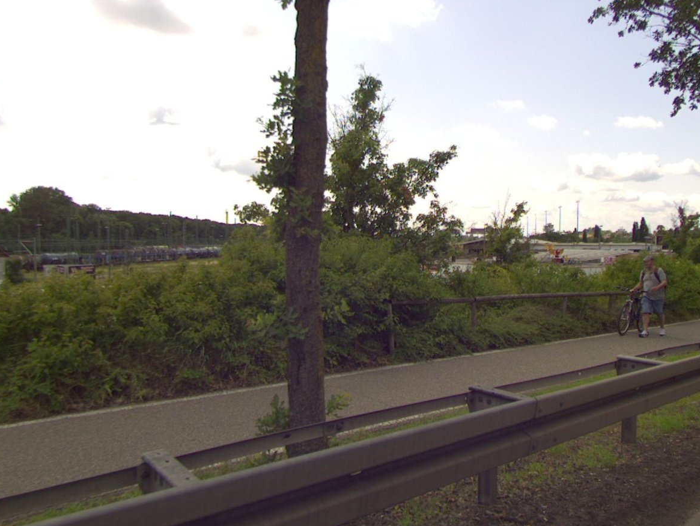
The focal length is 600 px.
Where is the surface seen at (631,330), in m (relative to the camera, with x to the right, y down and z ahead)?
(6.25, 1.44, 13.30)

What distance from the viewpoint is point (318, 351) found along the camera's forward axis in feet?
24.4

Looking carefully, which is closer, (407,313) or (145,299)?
(145,299)

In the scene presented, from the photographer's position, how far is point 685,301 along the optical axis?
16391 mm

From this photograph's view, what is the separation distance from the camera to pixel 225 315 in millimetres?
6809

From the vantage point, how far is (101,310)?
20.2ft

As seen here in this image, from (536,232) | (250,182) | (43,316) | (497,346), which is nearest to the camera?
(250,182)

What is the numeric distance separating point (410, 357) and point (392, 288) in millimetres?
968

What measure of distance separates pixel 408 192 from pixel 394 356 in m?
4.74

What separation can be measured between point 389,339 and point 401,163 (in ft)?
11.8

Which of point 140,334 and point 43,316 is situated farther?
point 140,334

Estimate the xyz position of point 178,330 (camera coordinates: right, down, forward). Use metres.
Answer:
(-1.94, 0.73, 6.71)

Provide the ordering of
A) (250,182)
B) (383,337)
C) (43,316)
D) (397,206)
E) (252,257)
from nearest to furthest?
(250,182)
(43,316)
(252,257)
(383,337)
(397,206)

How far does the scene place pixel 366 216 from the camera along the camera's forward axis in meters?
11.4

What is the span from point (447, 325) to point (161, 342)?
433 cm

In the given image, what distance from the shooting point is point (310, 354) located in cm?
730

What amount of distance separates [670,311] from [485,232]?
798cm

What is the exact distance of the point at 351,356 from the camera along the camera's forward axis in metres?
7.84

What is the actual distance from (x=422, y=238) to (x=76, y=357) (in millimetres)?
7155

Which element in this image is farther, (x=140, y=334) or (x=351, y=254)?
(x=351, y=254)

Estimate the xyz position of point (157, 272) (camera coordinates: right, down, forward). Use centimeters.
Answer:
(-220, 10, 679)

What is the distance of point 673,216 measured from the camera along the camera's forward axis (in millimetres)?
28719

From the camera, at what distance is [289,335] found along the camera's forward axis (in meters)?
7.65
